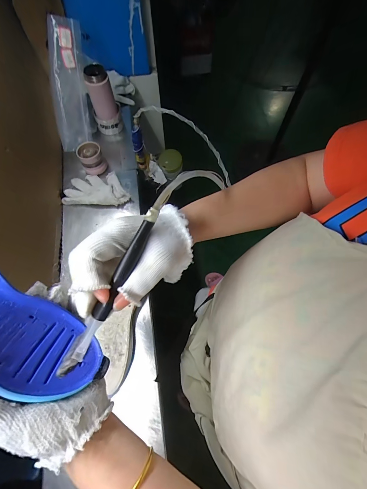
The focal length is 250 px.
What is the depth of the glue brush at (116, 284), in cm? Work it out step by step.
Opposite edges: (158, 210), (64, 375)
Real span across the view ≈ 16.9 cm
Span in the image = √((158 - 64)² + (375 - 210)²) = 190 px
Depth = focal length · real span / span in the image = 250 · 16.9 / 190 = 22.2 cm
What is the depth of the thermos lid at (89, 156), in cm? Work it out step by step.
Opposite edges: (84, 142), (100, 175)
Real span across the view ≈ 10.4 cm
Span in the image = √((100 - 84)² + (175 - 142)²) = 37 px
Depth = focal length · real span / span in the image = 250 · 10.4 / 37 = 70.3 cm
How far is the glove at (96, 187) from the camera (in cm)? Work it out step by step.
Opposite edges: (63, 193), (129, 194)
Real span across the view ≈ 18.5 cm
Span in the image = √((129 - 63)² + (194 - 193)²) = 66 px
Depth = focal length · real span / span in the image = 250 · 18.5 / 66 = 70.1 cm
